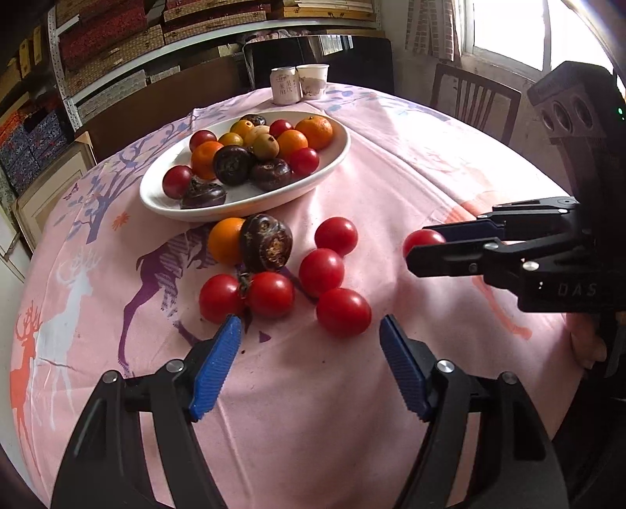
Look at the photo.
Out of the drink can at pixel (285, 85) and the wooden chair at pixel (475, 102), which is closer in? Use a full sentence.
Of the wooden chair at pixel (475, 102) and the drink can at pixel (285, 85), the one nearer the lens is the drink can.
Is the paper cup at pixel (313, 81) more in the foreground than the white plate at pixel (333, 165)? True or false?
False.
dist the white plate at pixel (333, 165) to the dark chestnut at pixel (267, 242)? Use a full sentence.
Measured in 3D, the distance from the white plate at pixel (333, 165) to the dark chestnut at pixel (267, 242) is 98 millimetres.
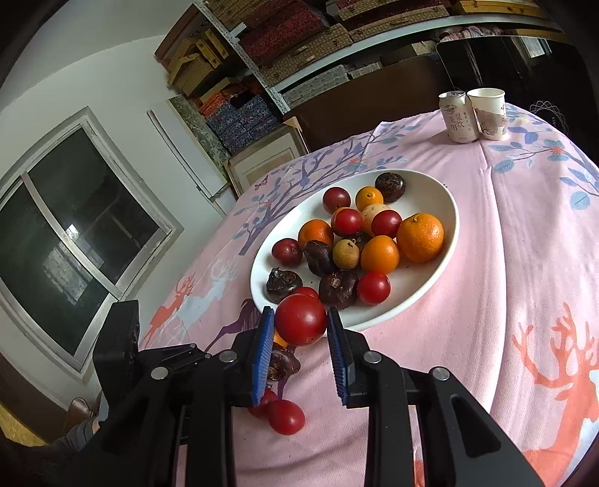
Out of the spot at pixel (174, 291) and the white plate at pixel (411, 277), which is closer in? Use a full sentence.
Of the white plate at pixel (411, 277) and the spot at pixel (174, 291), the one nearer the lens is the white plate at pixel (411, 277).
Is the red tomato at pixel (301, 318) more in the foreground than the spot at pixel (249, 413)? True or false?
True.
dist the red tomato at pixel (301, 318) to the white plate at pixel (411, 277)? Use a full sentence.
Measured in 3D, the distance from the red tomato at pixel (301, 318) to the white plate at pixel (411, 277) is 130 millimetres.
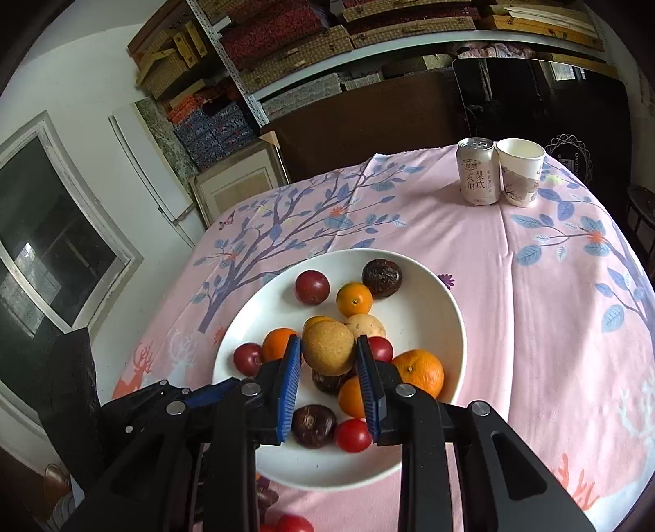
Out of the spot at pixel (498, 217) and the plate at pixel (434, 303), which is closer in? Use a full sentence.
Of the plate at pixel (434, 303) and the spot at pixel (498, 217), the one nearer the lens is the plate at pixel (434, 303).
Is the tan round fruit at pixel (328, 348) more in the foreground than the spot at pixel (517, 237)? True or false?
True.
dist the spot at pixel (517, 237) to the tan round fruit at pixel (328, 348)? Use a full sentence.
Measured in 3D, the distance from the spot at pixel (517, 237) to the tan round fruit at pixel (328, 348) is 278 millimetres.
